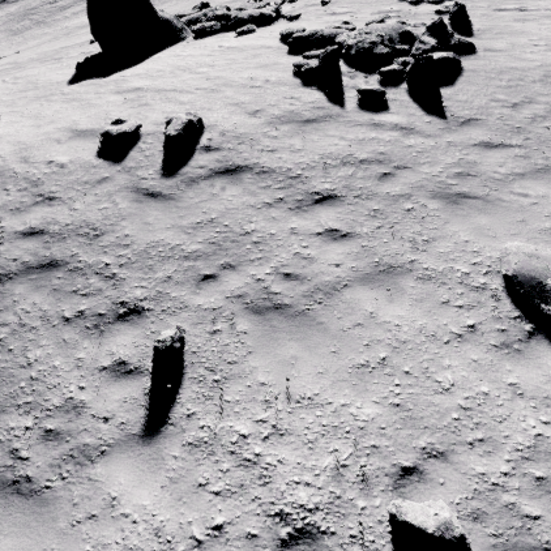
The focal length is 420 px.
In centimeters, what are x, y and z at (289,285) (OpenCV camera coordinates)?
(19, 18, 670)

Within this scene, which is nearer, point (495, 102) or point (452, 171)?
point (452, 171)

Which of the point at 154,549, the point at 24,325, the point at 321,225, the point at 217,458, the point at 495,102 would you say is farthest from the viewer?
the point at 495,102

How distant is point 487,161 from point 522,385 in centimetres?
518

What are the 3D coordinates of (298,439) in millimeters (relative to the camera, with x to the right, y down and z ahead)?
(264, 1994, 4926)

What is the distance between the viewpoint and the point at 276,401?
5.33m

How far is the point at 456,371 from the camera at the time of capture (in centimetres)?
547

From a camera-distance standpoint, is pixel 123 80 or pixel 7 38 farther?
pixel 7 38

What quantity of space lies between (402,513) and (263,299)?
348 cm

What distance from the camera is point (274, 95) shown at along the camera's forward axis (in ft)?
38.0

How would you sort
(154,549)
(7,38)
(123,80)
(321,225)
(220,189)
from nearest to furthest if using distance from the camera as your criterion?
1. (154,549)
2. (321,225)
3. (220,189)
4. (123,80)
5. (7,38)

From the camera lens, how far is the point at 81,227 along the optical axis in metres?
8.03

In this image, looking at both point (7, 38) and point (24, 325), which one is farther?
point (7, 38)

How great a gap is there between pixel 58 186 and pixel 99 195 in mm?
1208

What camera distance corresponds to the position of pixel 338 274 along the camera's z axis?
6782 mm

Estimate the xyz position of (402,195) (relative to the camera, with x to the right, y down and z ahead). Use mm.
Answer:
(2325, -1447, 8234)

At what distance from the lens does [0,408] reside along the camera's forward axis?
18.1 feet

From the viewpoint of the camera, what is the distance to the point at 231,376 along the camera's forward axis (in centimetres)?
562

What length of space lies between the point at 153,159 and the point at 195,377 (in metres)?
5.92

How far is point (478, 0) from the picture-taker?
54.8 ft

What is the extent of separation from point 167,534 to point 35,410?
2.69 m

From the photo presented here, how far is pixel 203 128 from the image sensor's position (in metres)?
10.4

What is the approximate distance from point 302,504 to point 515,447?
2474 mm
